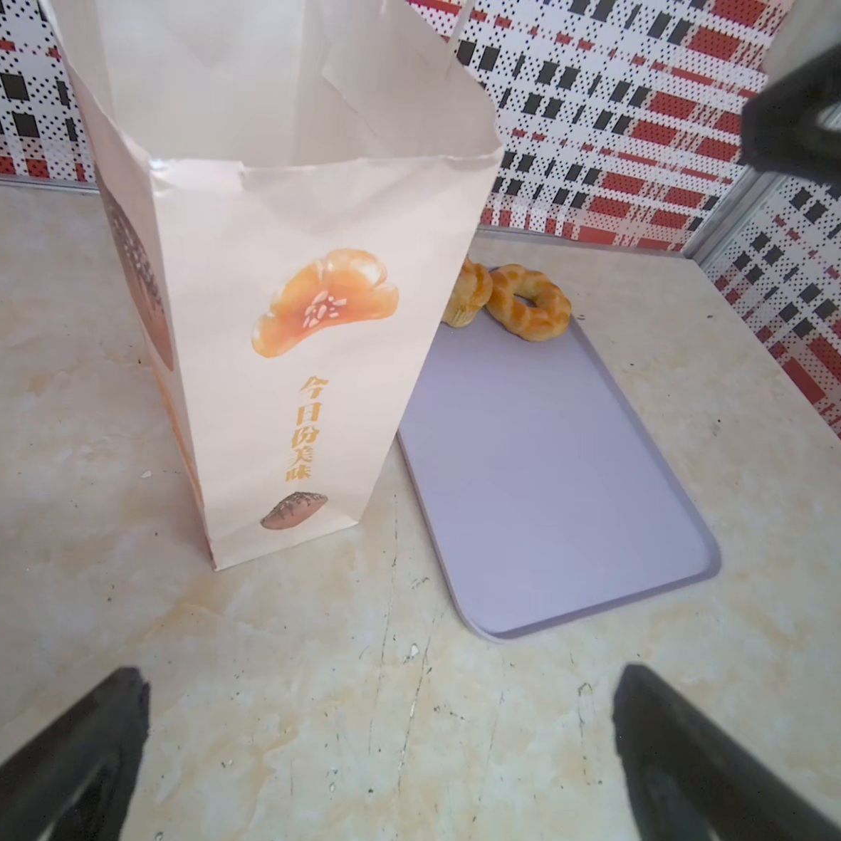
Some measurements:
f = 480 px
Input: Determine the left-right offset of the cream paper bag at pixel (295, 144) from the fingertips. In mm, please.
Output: 54 millimetres left
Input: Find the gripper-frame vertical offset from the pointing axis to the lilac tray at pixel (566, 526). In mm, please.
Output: 172 millimetres down
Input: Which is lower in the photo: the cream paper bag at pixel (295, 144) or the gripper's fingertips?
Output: the gripper's fingertips
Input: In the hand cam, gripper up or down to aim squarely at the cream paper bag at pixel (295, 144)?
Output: up
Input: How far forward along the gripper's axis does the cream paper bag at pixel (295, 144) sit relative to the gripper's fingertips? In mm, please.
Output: around 314 millimetres
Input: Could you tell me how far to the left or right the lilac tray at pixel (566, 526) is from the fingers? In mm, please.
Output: 163 millimetres right
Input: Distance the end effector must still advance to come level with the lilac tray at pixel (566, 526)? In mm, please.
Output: around 267 millimetres
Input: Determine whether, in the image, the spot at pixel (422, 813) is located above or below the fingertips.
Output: below
